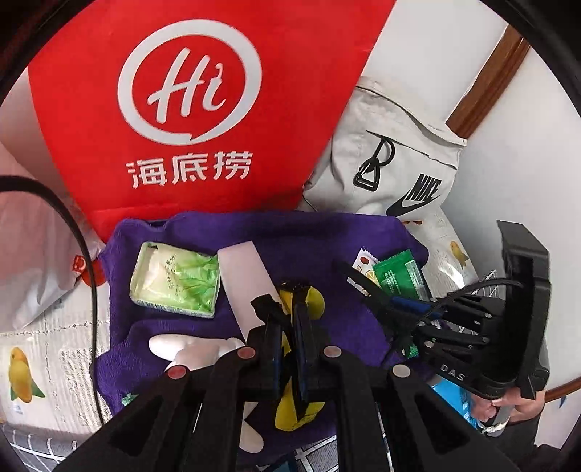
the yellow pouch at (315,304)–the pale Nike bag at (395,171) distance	19 cm.
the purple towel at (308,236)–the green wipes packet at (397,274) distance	12 cm.
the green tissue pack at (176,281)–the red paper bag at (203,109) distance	13 cm.
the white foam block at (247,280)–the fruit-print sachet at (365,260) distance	17 cm.
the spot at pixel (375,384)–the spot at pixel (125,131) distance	18 cm.
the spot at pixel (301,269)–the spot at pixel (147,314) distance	16 cm.
